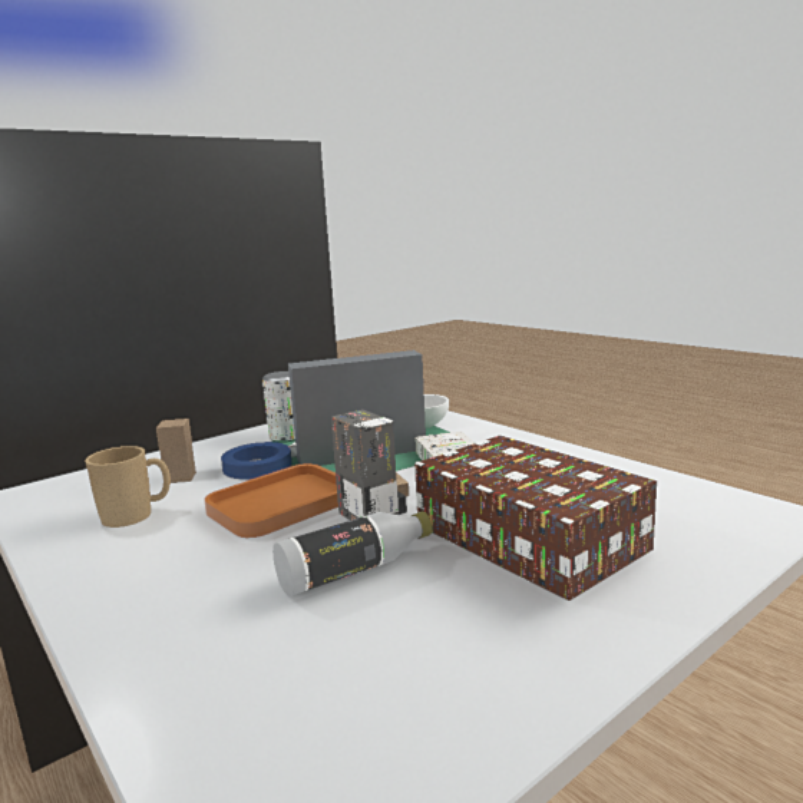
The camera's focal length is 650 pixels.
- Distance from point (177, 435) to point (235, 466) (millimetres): 103 millimetres
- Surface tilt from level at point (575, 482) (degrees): 0°
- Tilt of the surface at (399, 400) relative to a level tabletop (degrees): 90°
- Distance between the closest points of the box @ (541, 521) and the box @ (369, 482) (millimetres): 29 millimetres
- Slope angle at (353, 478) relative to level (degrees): 90°
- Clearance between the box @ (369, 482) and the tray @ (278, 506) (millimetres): 16 millimetres
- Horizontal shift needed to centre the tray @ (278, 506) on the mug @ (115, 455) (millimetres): 219 millimetres
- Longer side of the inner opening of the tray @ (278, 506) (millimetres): 173 millimetres
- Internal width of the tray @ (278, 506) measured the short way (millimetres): 127 millimetres
